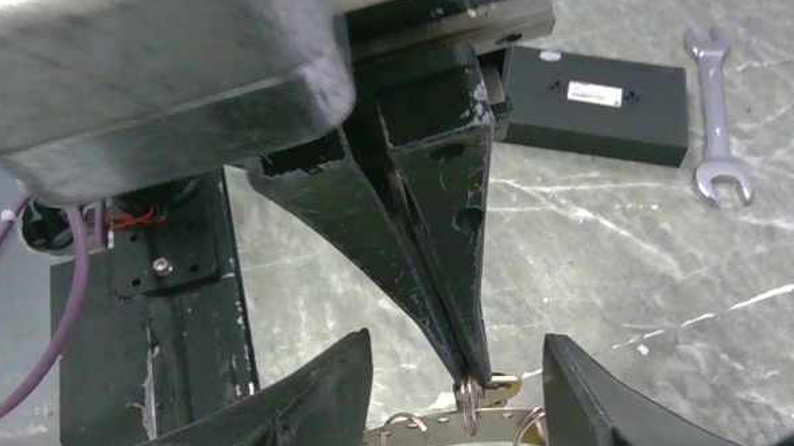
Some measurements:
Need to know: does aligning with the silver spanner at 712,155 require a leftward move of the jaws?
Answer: Nope
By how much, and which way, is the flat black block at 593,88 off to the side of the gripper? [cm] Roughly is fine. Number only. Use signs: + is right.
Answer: +10
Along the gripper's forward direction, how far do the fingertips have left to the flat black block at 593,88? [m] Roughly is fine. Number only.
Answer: 0.37
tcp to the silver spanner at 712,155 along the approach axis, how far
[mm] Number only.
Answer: 317
